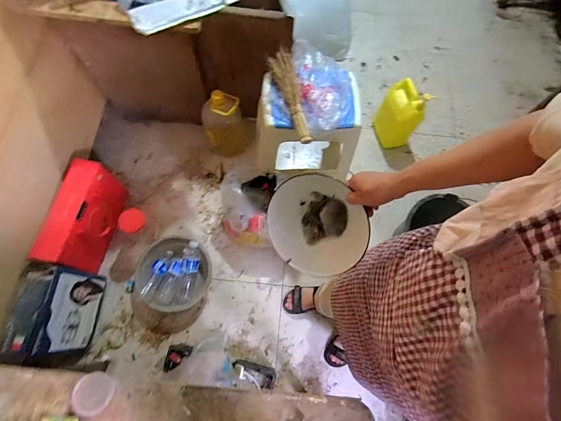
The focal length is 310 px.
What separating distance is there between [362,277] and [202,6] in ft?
2.783

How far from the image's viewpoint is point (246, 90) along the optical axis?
4.610 feet

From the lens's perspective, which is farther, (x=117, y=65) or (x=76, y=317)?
(x=117, y=65)

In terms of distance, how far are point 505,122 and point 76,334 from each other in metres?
2.247

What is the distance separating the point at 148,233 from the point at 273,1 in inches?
55.77

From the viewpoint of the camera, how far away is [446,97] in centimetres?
171.8

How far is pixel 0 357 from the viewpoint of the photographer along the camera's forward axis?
0.956 meters

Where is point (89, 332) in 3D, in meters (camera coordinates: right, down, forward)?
(-0.740, 0.473, 1.204)

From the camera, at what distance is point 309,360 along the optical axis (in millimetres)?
1216

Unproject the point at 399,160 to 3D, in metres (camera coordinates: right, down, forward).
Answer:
(0.589, -0.244, 1.534)

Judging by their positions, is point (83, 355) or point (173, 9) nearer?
point (173, 9)

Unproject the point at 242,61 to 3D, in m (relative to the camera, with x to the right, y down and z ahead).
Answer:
(-0.151, -0.586, 1.226)

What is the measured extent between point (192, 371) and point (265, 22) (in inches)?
43.56

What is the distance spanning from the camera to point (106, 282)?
1299 millimetres

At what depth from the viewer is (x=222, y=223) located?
1366 millimetres

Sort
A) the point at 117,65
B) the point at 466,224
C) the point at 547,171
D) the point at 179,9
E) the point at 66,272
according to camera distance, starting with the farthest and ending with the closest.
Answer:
the point at 117,65, the point at 66,272, the point at 179,9, the point at 466,224, the point at 547,171

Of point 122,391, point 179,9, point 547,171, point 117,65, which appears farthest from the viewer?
point 117,65

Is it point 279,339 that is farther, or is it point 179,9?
point 279,339

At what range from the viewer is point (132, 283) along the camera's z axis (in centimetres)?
126.4

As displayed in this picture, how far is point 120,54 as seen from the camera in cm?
130.1

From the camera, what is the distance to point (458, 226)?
40.3 cm

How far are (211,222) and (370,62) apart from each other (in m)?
1.312
